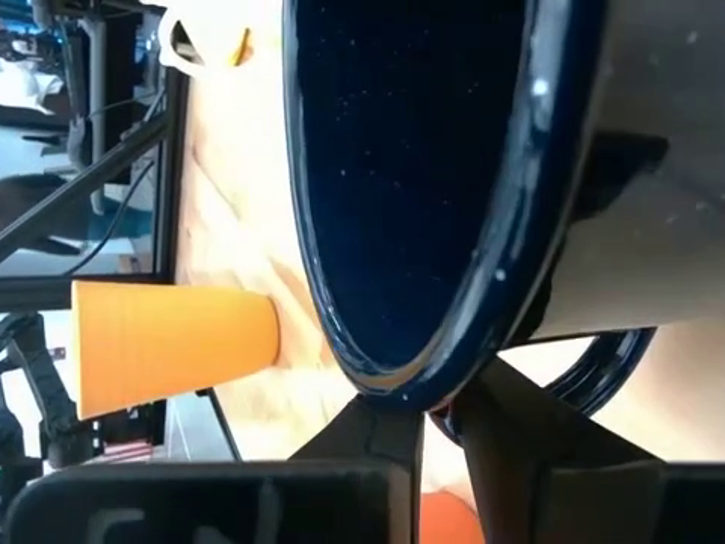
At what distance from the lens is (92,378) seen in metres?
0.29

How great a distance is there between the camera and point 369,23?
0.11m

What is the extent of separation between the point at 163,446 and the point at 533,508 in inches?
33.33

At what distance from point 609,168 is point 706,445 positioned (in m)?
0.10

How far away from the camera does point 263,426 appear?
1.299 feet

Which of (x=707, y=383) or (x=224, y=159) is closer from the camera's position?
(x=707, y=383)

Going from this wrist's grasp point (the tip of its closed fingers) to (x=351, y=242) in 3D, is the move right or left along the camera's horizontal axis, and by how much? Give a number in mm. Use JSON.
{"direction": "left", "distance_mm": 21}

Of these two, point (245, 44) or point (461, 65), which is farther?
point (245, 44)

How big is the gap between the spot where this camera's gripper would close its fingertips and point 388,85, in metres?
0.07

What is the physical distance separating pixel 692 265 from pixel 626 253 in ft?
0.05

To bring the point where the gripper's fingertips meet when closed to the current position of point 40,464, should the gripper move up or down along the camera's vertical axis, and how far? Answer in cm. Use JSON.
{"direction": "down", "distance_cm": 25.2}

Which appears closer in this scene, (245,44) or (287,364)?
(287,364)

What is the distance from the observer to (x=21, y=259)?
1.979ft

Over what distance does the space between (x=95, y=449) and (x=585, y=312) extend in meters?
0.84

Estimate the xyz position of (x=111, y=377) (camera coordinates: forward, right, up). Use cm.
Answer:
(29.2, -14.5, -6.1)

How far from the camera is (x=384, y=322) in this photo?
0.338 ft

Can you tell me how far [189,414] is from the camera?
631 mm

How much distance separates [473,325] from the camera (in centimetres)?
5.7

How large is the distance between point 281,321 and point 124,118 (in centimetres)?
76.7

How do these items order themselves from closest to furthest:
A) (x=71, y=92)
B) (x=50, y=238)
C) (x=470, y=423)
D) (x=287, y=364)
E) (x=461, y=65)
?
1. (x=470, y=423)
2. (x=461, y=65)
3. (x=287, y=364)
4. (x=50, y=238)
5. (x=71, y=92)

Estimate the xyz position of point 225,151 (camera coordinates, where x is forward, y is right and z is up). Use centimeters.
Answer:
(46.3, -12.5, 11.1)

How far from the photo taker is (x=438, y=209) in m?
0.12

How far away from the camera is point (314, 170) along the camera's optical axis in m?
0.12

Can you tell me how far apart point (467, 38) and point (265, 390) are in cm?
33.0

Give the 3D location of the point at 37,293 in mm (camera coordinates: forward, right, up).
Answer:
(606, -385, -26)

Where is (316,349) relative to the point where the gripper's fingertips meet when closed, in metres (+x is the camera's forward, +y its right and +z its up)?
(0.200, -0.047, -0.029)

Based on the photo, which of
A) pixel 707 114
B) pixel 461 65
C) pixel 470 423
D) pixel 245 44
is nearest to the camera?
pixel 707 114
